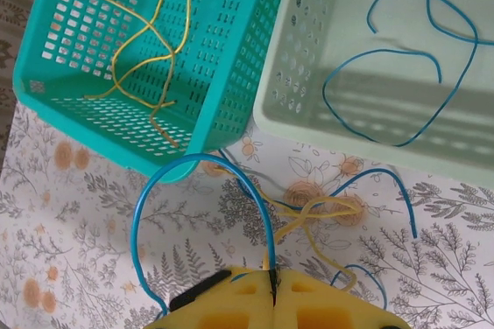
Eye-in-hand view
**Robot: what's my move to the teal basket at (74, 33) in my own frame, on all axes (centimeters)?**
left by 21.4, up by 3.8, forward by 33.1

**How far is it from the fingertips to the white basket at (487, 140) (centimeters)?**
23.4

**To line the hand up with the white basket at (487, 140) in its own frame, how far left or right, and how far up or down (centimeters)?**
right by 16.4, down by 2.4

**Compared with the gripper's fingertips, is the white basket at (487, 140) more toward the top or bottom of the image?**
top

